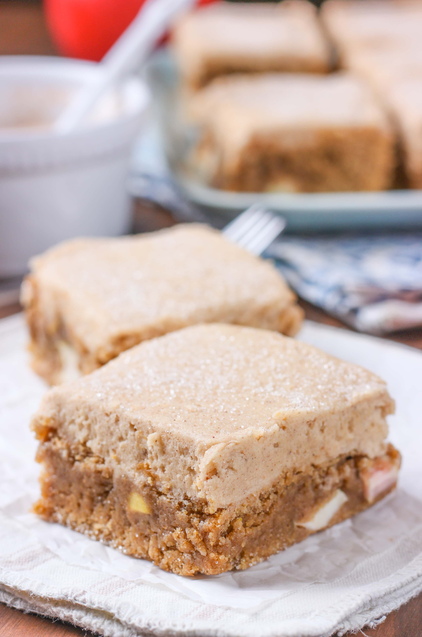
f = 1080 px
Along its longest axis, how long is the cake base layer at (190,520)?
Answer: 73mm
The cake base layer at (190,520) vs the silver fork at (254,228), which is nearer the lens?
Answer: The cake base layer
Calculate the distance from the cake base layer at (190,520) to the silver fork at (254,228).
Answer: 139mm
